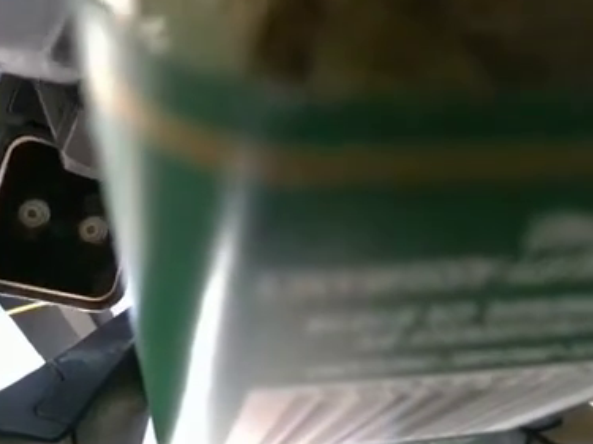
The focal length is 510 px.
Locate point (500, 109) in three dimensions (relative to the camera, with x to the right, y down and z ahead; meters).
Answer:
(0.015, -0.009, 0.042)

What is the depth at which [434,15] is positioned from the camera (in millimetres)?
39

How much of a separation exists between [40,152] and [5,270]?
35 mm

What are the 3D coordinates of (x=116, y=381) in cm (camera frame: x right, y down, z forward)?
(-2.5, 2.2, 6.7)

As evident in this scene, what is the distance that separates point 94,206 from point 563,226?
5.10 inches

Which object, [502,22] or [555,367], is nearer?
[502,22]

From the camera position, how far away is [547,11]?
0.131 ft

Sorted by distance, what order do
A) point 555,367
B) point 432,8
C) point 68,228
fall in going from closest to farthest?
1. point 432,8
2. point 555,367
3. point 68,228

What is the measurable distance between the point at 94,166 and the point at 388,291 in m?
0.109

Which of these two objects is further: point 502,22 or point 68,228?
point 68,228

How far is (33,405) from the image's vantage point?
0.189 ft

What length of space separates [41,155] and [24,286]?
0.125 ft

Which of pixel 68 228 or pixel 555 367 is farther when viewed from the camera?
pixel 68 228

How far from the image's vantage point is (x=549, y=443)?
0.198 ft

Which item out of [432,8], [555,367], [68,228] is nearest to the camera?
[432,8]

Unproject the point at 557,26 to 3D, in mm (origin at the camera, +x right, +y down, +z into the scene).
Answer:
(19, -14, 40)

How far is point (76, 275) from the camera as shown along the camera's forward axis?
0.480ft

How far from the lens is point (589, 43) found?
41 millimetres

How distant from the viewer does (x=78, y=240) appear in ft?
0.475

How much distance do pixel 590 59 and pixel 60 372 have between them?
2.68 inches

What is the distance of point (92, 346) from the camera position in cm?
7.5

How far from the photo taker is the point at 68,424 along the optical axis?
0.054 m
